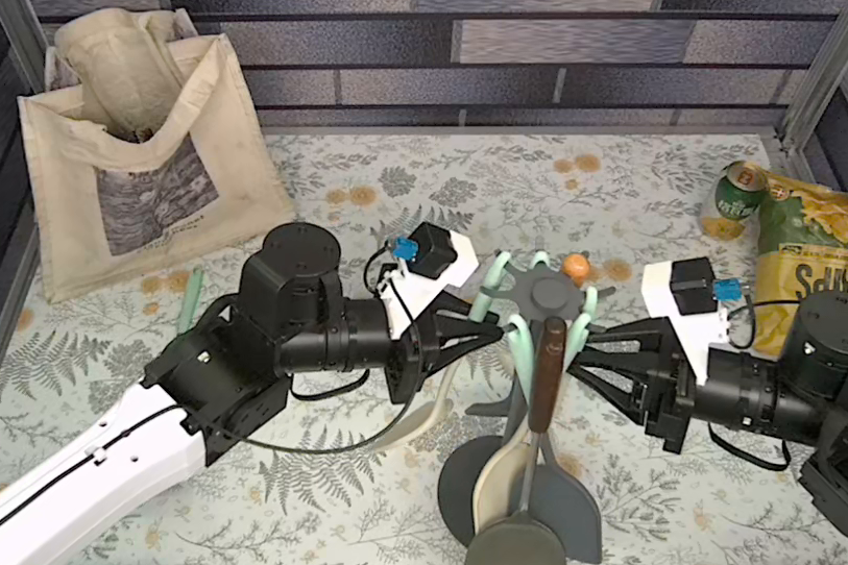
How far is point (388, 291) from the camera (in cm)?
61.8
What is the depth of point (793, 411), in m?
0.55
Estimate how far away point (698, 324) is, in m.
0.54
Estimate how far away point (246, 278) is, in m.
0.53
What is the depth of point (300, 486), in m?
0.87
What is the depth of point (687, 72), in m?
1.20
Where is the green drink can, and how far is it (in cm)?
(743, 183), 102.2 cm
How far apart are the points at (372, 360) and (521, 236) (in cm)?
55.0
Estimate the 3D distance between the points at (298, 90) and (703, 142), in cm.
66.1
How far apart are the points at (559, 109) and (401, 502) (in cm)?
68.5
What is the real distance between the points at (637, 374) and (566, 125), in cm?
75.8
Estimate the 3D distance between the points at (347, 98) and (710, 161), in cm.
58.9
